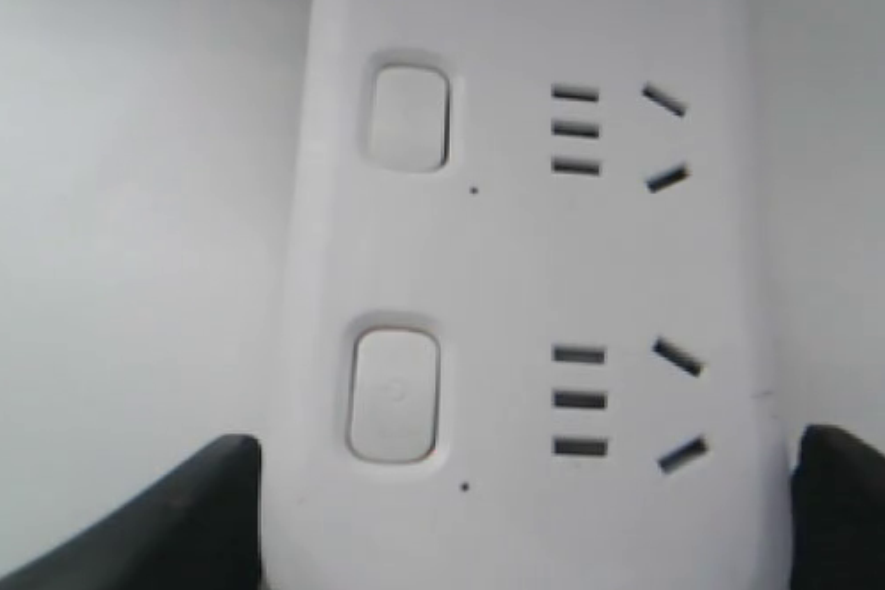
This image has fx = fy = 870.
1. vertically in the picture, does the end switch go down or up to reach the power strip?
Down
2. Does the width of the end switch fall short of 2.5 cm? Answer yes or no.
Yes
